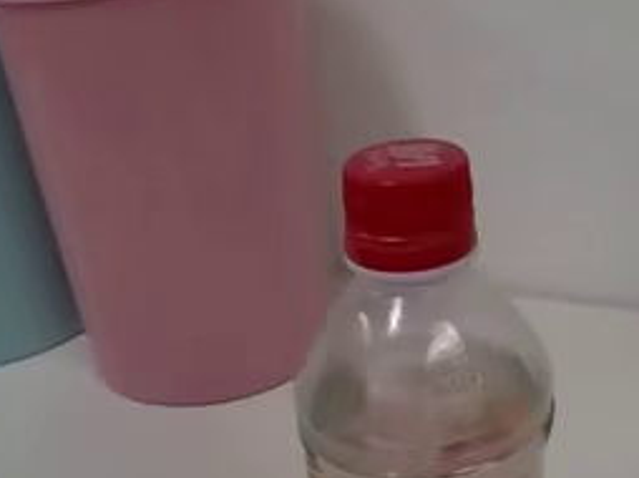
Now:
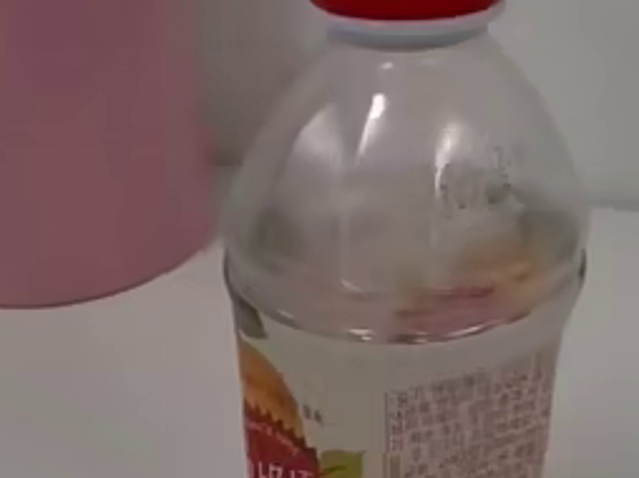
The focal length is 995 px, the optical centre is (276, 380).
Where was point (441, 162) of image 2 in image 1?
[432, 361]
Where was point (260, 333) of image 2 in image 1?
[318, 468]
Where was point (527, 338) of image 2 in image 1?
[502, 477]
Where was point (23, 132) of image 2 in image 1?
[182, 267]
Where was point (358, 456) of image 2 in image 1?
out of view
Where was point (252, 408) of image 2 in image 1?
out of view
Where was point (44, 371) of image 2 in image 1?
[194, 461]
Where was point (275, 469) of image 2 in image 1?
out of view
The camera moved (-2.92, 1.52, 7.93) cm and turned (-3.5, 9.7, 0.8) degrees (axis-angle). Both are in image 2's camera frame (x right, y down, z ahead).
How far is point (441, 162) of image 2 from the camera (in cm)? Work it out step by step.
Same point in image 1: (432, 361)
Lens distortion: small
Without the rotation = (432, 361) rotated by (3.5, -9.7, -0.8) degrees = (262, 300)
Disparity in x = 262 - 441 = -179 px
Pixels from centre = 262 - 276 = -14 px
Depth = (focal length × move right - pixels from centre × move ahead) / disparity = (995 × (-2.92) - (-14) × 7.93) / (-179) = (-2905.4 - (-111.02)) / (-179) = -2794.38 / (-179) = 15.6 cm
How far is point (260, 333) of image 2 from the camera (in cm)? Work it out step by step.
Same point in image 1: (318, 468)
Lens distortion: small
Without the rotation = (318, 468) rotated by (3.5, -9.7, -0.8) degrees = (150, 408)
Disparity in x = 150 - 260 = -110 px
Pixels from centre = 150 - 276 = -126 px
Depth = (focal length × move right - pixels from centre × move ahead) / disparity = (995 × (-2.92) - (-126) × 7.93) / (-110) = (-2905.4 - (-999.18)) / (-110) = -1906.22 / (-110) = 17.3 cm
